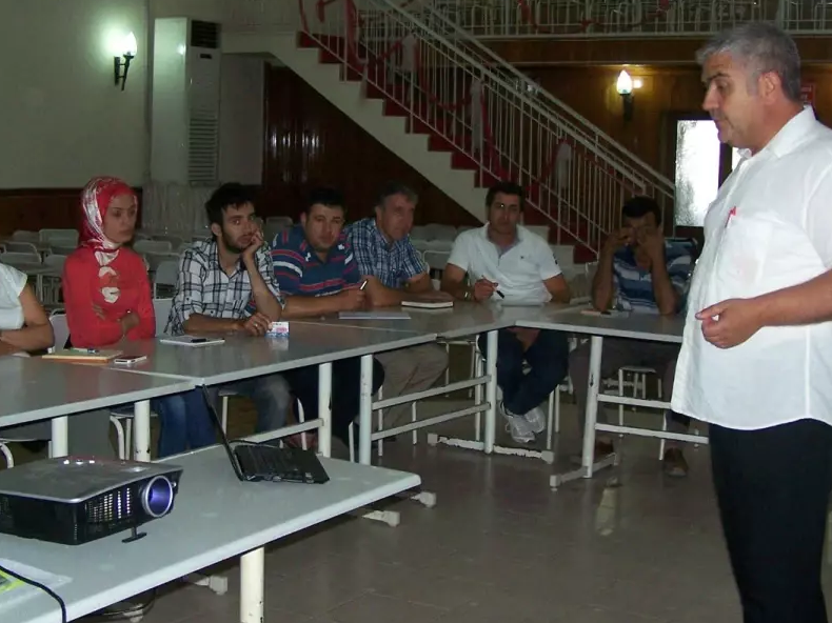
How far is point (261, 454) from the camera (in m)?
2.60
